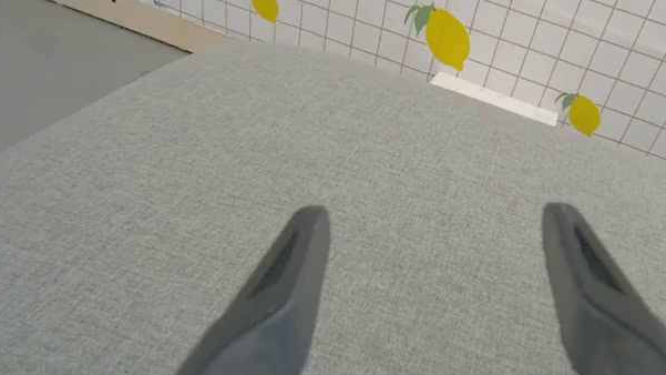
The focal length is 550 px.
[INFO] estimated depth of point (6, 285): 22 centimeters.
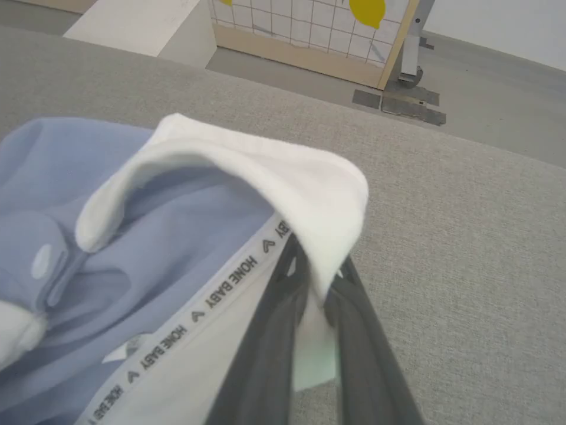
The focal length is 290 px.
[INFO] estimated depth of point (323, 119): 27 centimeters.
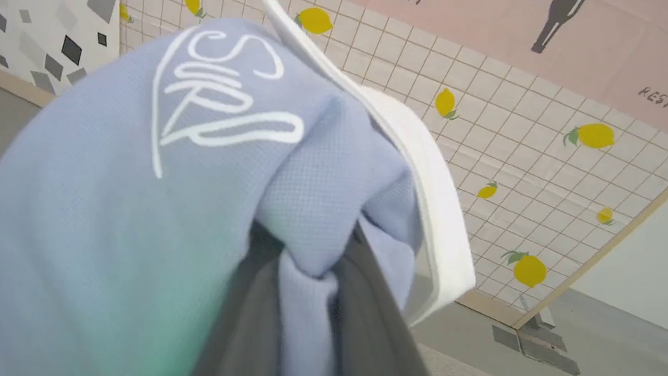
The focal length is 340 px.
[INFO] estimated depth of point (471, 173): 79 centimeters.
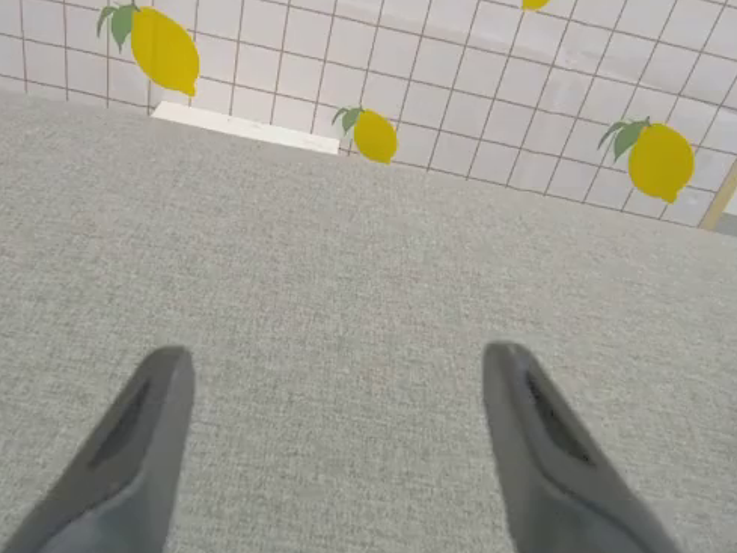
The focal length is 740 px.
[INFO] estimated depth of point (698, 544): 20 centimeters.
